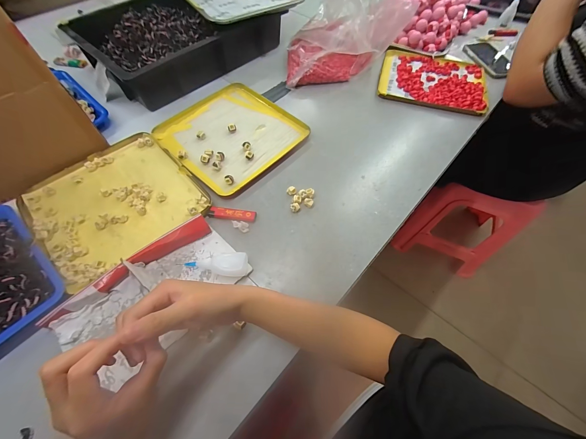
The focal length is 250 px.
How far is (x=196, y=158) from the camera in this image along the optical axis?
483 millimetres

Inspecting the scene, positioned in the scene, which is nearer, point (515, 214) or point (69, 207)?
point (69, 207)

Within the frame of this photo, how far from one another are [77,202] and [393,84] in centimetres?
70.2

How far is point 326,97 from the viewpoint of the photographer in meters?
0.601

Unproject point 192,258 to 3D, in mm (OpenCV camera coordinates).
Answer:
(-154, 59, 387)

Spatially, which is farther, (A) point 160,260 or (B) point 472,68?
(B) point 472,68

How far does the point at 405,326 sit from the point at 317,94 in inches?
41.01

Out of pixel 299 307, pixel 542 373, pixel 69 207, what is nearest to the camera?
pixel 299 307

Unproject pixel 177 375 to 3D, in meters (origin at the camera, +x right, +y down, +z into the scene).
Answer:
(-0.138, 0.188, 0.303)

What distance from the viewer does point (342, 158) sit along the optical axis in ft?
1.659

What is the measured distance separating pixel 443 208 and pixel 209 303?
953 millimetres

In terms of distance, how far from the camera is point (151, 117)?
55.8cm

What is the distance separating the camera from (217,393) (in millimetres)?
308

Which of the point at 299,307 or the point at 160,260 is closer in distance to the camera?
the point at 299,307

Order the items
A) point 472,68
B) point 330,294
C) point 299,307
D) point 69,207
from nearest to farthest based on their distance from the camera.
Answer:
point 299,307 → point 330,294 → point 69,207 → point 472,68

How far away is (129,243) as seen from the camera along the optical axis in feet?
1.310

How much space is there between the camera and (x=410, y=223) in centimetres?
107.5

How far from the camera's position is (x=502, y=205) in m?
0.842

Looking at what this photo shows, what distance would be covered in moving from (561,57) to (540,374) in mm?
1099

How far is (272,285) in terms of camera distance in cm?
37.3

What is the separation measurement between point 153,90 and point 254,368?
0.561m

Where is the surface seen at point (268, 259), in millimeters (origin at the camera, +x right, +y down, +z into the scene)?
(-39, 63, 392)

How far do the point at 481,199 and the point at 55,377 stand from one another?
42.03 inches
